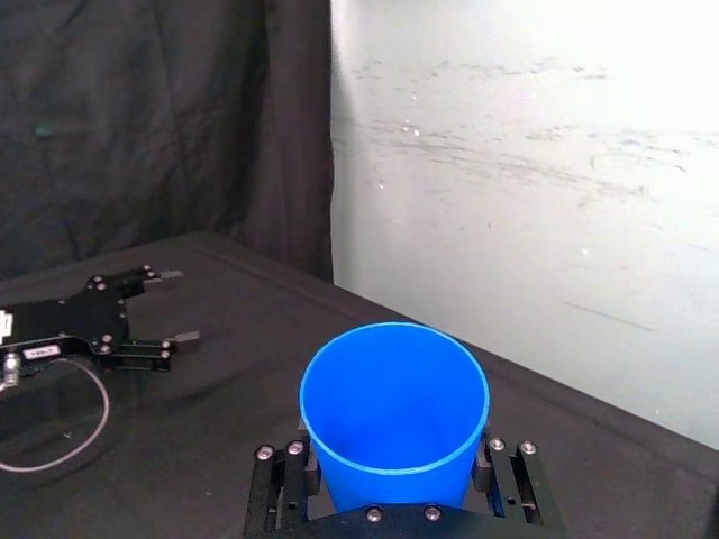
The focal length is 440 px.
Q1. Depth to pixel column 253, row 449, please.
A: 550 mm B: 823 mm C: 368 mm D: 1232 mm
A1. C: 368 mm

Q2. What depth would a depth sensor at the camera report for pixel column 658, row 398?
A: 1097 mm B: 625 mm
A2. B: 625 mm

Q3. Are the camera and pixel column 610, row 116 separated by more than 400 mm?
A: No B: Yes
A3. B: Yes

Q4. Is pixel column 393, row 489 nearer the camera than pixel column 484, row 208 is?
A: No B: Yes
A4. B: Yes

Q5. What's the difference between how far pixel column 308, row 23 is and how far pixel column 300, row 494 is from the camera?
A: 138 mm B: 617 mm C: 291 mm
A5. B: 617 mm

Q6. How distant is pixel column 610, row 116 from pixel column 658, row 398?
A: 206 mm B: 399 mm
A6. B: 399 mm

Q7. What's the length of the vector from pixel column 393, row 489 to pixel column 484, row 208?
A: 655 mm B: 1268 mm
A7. A: 655 mm

